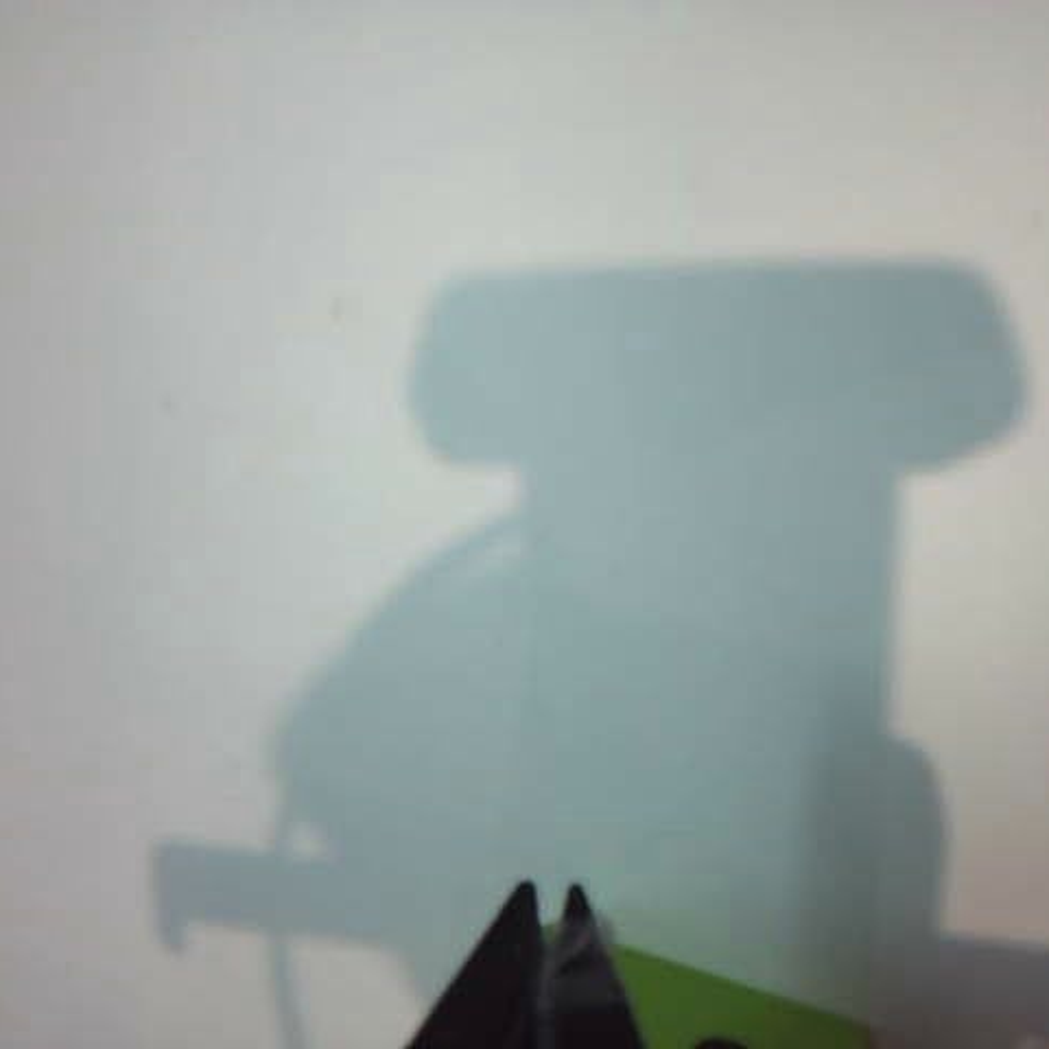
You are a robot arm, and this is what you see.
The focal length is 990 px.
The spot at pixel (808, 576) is zero centimetres above the table.
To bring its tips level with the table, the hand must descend five centimetres.
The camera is thirteen centimetres above the table.
